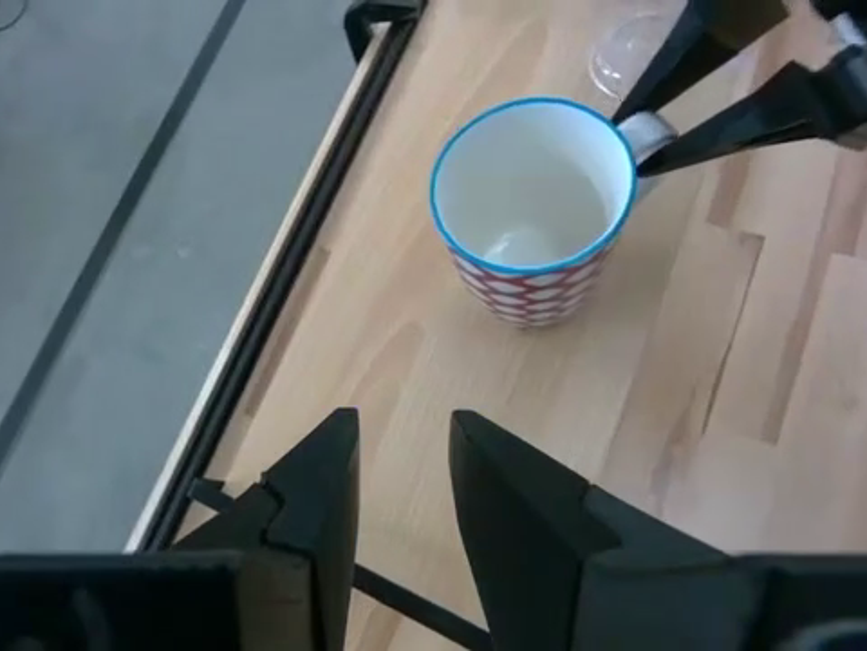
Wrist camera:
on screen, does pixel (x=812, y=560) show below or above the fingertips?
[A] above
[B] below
B
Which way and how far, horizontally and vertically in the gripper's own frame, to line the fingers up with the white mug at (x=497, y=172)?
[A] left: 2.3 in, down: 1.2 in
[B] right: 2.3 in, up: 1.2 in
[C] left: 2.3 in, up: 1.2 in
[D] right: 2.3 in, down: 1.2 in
B
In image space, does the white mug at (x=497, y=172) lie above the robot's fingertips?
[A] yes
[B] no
A
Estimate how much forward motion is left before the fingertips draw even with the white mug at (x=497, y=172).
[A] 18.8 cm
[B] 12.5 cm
A
